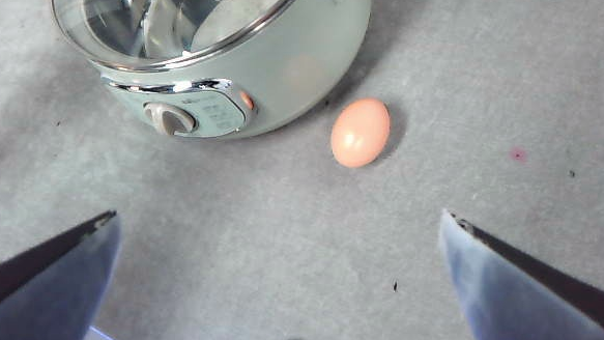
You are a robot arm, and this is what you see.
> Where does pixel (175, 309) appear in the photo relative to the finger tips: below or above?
Below.
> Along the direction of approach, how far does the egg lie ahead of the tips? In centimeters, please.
21.9
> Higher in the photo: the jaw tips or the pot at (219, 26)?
The pot at (219, 26).
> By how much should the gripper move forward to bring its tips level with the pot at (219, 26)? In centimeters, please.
35.0
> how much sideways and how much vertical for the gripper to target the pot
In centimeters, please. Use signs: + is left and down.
+7.0, -0.5
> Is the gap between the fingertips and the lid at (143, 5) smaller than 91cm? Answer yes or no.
Yes.
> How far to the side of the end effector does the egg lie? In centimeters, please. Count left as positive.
-5.5
